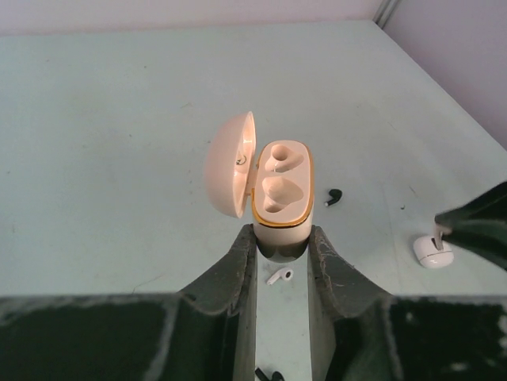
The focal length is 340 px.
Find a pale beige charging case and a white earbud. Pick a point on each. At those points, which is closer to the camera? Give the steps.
Pale beige charging case: pixel (276, 180), depth ≈ 12.7 cm
White earbud: pixel (283, 274), depth ≈ 37.8 cm
Depths: 12.7 < 37.8
Closer: pale beige charging case
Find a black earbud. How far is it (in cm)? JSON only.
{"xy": [335, 194], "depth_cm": 47.1}
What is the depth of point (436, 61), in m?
0.807
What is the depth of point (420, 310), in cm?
3.4
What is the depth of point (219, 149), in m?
0.115
